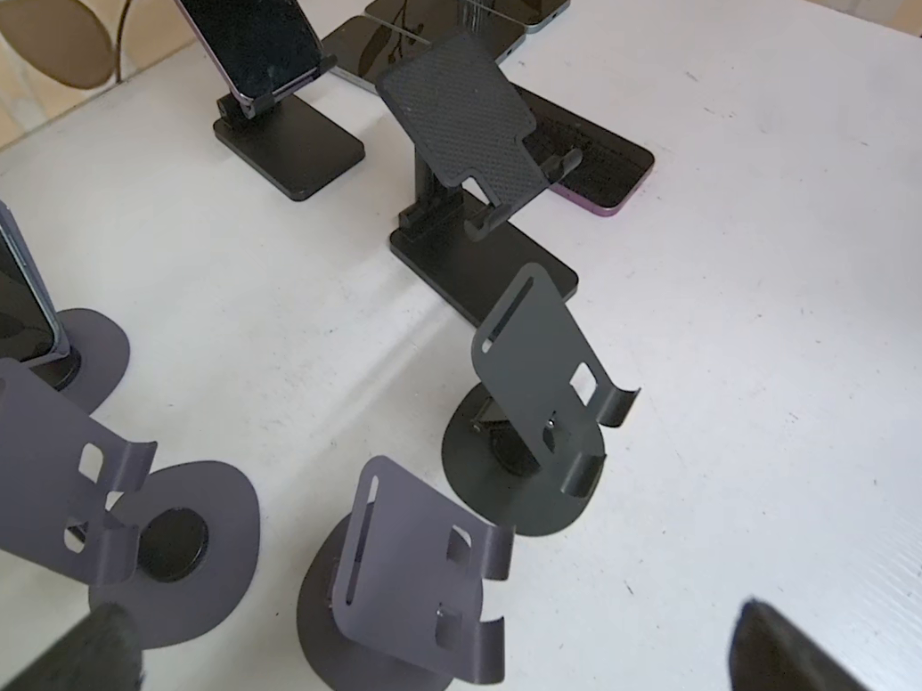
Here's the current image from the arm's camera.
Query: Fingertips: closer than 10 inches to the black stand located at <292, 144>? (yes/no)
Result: no
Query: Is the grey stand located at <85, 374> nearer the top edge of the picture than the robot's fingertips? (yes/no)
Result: yes
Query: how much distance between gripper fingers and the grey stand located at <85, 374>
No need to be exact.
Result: around 34 centimetres
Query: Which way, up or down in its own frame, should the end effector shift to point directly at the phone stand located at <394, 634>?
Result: down
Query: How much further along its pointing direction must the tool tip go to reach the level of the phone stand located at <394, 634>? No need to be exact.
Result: around 8 centimetres
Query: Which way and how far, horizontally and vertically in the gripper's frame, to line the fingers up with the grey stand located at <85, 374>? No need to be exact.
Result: 21 centimetres left, 11 centimetres down
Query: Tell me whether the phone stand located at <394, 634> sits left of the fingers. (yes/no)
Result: yes
